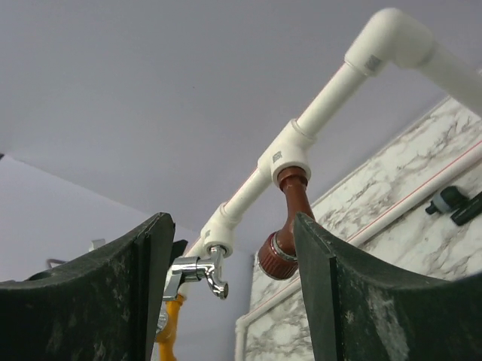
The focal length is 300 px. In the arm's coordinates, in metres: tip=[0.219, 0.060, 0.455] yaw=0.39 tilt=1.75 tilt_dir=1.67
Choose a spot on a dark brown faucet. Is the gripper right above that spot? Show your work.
Dark brown faucet: pixel (276, 255)
Going straight down, the gripper lands: right of the image
Error right in the image ~ -0.053 m
Error up in the image ~ 0.062 m
Image right, in the arm's axes = (cos(yaw), sin(yaw)) = (cos(0.39), sin(0.39)) = (0.925, 0.380)
Image up, in the arm's axes = (-sin(yaw), cos(yaw)) = (-0.380, 0.925)
Move = error right * image right + error up * image up = -0.053 * (0.925, 0.380) + 0.062 * (-0.380, 0.925) = (-0.073, 0.037) m
Target = tip + move = (0.219, 0.060) + (-0.073, 0.037) = (0.146, 0.097) m
Distance to move = sqrt((-0.073)**2 + 0.037**2) = 0.082 m
Lined up (within 0.02 m)? 0.082 >= 0.02, so no
